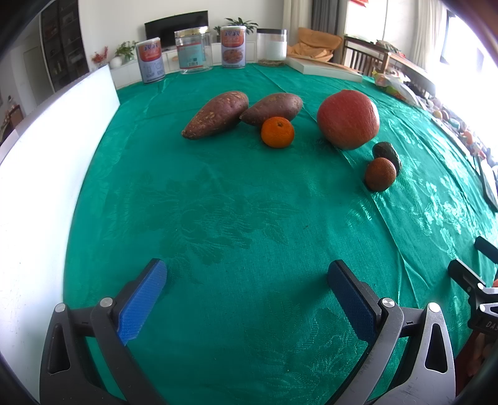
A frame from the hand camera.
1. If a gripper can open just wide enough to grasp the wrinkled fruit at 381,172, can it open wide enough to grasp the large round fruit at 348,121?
no
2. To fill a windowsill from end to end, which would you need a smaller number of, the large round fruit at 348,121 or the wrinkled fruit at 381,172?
the large round fruit
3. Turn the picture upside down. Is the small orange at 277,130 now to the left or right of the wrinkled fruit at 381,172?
right
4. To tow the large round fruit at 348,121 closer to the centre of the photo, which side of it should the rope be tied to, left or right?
left
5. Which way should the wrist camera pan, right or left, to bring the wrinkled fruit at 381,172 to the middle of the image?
right
